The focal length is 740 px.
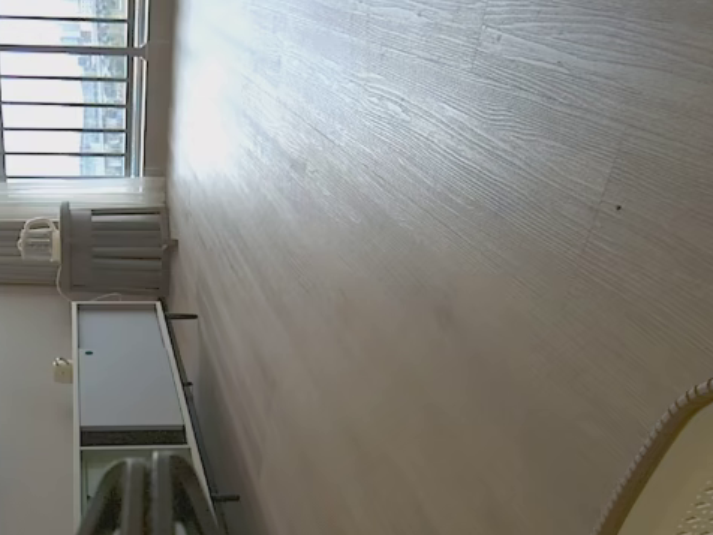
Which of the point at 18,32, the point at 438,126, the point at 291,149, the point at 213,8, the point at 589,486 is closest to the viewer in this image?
the point at 589,486

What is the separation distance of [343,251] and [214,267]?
1.297 m

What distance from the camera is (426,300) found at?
112.2 centimetres

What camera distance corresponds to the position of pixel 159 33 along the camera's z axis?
3700 millimetres

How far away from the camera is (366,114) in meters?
1.339

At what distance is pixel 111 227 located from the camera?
351.1cm

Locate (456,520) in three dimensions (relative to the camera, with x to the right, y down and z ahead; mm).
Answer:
(132, 340, 1033)

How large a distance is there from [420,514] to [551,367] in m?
0.387

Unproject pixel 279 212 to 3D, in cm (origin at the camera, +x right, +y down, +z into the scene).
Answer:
(-18.6, -13.5, 184.8)

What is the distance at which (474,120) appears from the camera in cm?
101.6

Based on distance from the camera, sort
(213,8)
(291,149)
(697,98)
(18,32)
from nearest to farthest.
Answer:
(697,98) < (291,149) < (213,8) < (18,32)

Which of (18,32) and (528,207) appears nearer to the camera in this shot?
(528,207)

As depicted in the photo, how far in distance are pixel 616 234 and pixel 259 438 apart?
56.30 inches

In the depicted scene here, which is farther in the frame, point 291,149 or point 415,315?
point 291,149

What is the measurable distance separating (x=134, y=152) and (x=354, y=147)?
2828mm

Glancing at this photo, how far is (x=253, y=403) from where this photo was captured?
208.9 cm

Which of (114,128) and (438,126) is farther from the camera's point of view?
(114,128)

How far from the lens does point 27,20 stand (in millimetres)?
3726

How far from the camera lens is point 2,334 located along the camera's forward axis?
10.505 feet

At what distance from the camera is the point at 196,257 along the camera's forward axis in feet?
9.725

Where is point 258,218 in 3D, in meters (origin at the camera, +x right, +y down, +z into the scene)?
(-0.264, -0.136, 2.053)

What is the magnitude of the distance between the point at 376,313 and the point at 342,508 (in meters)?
0.413

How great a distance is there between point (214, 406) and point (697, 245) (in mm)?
2195
